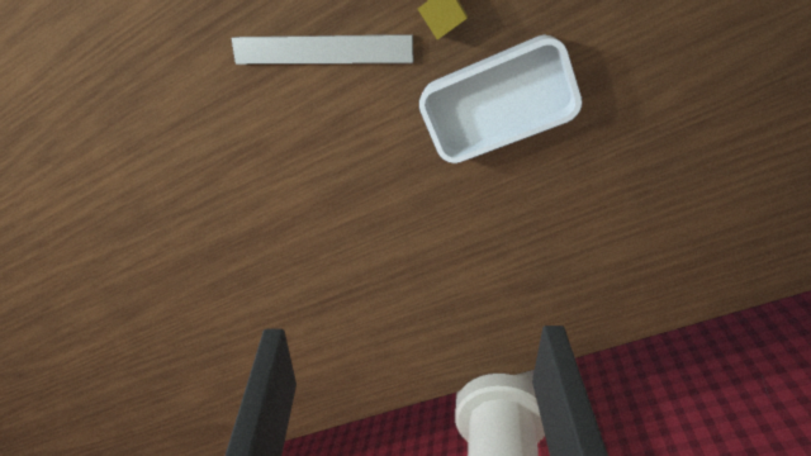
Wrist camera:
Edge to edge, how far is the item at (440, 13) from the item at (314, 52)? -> About 1.5 cm
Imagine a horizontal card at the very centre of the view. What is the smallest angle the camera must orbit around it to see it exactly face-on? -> About 27°
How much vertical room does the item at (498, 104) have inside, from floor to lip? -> About 2.1 cm
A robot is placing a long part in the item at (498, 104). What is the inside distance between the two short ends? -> About 9.9 cm
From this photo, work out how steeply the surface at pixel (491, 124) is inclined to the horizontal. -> About 0°
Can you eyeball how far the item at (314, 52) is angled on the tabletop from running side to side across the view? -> About 1°
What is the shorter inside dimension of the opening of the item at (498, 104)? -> About 5.1 cm
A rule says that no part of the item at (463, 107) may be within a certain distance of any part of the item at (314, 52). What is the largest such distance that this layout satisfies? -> About 2.0 cm
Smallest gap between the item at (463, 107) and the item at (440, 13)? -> About 2.7 cm
